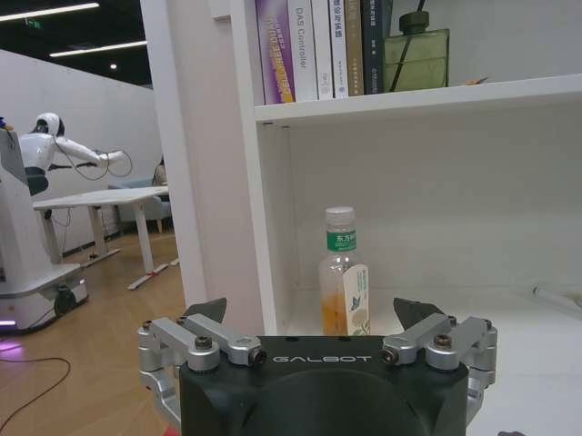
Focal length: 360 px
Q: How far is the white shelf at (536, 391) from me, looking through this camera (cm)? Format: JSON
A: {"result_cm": 38.6}
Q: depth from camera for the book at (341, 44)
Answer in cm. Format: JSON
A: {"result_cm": 45.8}
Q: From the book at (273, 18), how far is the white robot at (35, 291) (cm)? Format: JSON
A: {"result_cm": 252.5}
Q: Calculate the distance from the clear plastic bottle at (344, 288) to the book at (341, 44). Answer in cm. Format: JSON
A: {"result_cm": 32.0}
